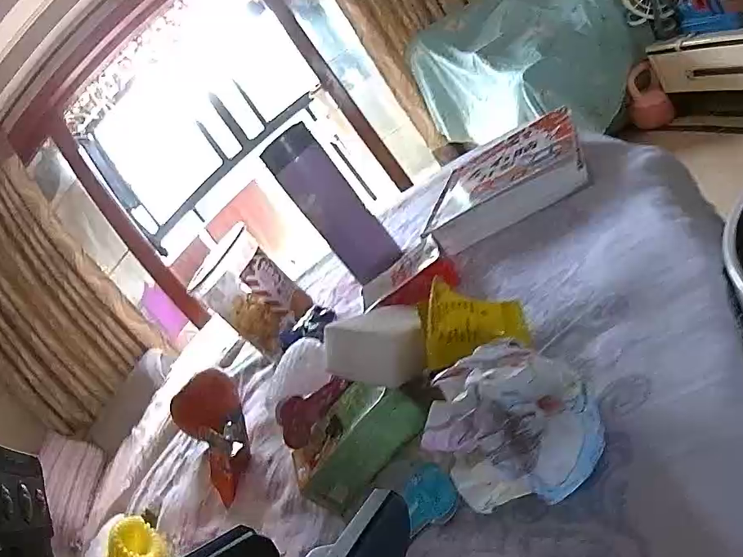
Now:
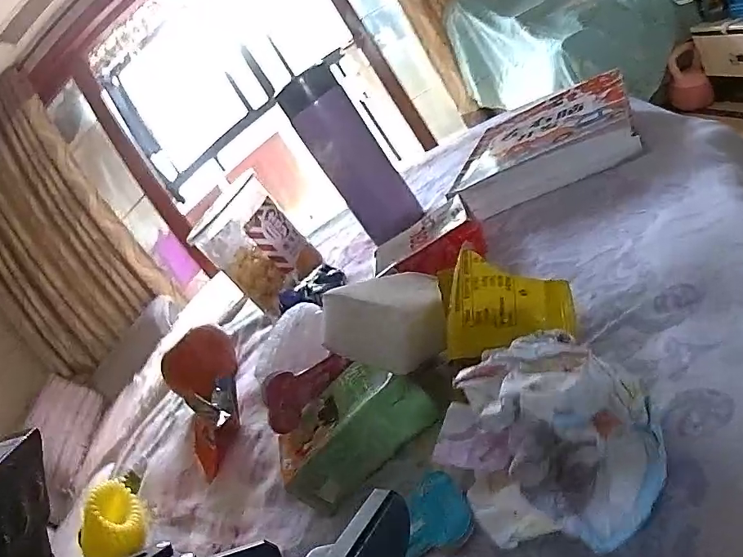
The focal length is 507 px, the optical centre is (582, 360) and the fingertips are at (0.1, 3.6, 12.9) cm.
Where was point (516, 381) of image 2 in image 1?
[476, 375]
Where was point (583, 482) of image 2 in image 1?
[530, 445]
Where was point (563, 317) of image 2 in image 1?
[518, 330]
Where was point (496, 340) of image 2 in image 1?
[464, 351]
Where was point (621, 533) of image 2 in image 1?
[567, 486]
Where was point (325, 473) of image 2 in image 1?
[334, 478]
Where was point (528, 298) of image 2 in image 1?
[489, 317]
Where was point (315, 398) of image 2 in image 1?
[321, 417]
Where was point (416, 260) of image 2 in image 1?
[398, 295]
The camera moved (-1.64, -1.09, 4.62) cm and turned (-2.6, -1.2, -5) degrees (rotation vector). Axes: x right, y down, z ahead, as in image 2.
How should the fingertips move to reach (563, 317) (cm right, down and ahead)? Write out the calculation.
In image 1: (518, 330)
Lens distortion: small
Corrected for the turn = (518, 330) rotated by (2.6, 1.2, 5) degrees = (532, 302)
Parallax in x = 532 - 563 = -31 px
Pixels from centre = 532 - 582 = -50 px
Depth = (focal length * move right - pixels from centre * move ahead) / parallax = (507 * (-1.64) - (-50) * 4.62) / (-31) = (-831.48 - (-231)) / (-31) = -600.48 / (-31) = 19.4 cm
Right of the camera = (x - centre x) * depth / focal length = (563 - 582) * 19.4 / 507 = -0.7 cm
Down from the camera = (y - centre y) * depth / focal length = (317 - 360) * 19.4 / 507 = -1.6 cm
Offset = (right, down, depth) - fingertips = (-0.7, -1.6, 19.4) - (0.1, 3.6, 12.9) = (-0.8, -5.2, 6.5) cm
Between the fingers? no
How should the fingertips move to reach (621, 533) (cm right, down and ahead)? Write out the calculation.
In image 1: (567, 486)
Lens distortion: small
Corrected for the turn = (567, 486) rotated by (2.6, 1.2, 5) degrees = (568, 460)
Parallax in y = 460 - 533 = -73 px
Pixels from centre = 460 - 360 = 100 px
Depth = (focal length * move down - pixels from centre * move ahead) / parallax = (507 * (-1.09) - 100 * 4.62) / (-73) = (-552.63 - 462) / (-73) = -1014.63 / (-73) = 13.9 cm
Right of the camera: about 1.1 cm
Down from the camera: about 5.0 cm
Offset = (right, down, depth) - fingertips = (1.1, 5.0, 13.9) - (0.1, 3.6, 12.9) = (1.0, 1.4, 1.0) cm
Between the fingers? maybe
